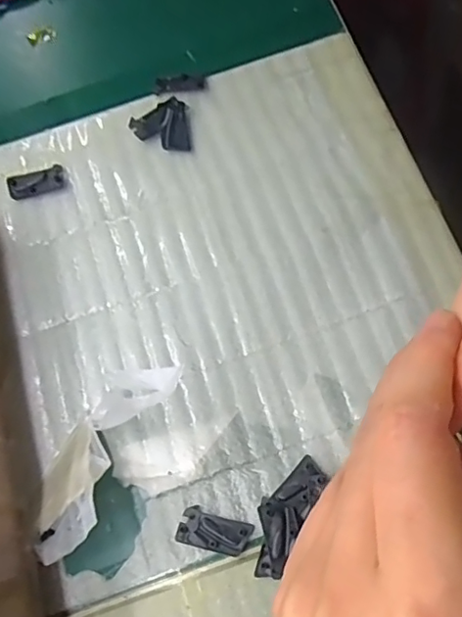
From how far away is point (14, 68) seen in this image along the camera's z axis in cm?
45.3

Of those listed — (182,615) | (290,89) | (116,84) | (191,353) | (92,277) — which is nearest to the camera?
(182,615)

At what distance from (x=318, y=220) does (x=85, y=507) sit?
19.2 centimetres

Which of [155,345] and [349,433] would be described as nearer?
[349,433]

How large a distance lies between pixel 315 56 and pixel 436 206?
0.13 meters

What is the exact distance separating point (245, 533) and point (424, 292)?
154 mm

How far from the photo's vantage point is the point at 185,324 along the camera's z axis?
30.4 centimetres

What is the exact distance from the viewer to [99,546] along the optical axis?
26.5cm

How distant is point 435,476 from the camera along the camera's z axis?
0.10m

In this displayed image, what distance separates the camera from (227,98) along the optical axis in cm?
37.2

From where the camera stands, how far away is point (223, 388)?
0.28 metres

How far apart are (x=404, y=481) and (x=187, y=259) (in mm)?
237

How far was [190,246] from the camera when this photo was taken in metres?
0.33

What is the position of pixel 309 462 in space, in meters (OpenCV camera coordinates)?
(0.038, 0.075, 0.255)

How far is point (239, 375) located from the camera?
0.29m

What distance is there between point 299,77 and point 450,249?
0.483 feet

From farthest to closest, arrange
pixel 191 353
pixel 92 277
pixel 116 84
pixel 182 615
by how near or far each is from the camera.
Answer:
1. pixel 116 84
2. pixel 92 277
3. pixel 191 353
4. pixel 182 615

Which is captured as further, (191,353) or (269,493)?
(191,353)

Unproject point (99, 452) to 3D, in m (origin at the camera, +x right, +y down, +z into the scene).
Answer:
(-0.062, 0.071, 0.269)

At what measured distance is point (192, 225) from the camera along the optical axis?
1.096 ft

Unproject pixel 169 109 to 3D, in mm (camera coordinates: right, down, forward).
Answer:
(-32, -112, 366)

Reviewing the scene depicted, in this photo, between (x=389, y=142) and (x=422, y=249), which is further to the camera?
(x=389, y=142)

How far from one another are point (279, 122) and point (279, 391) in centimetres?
17.0
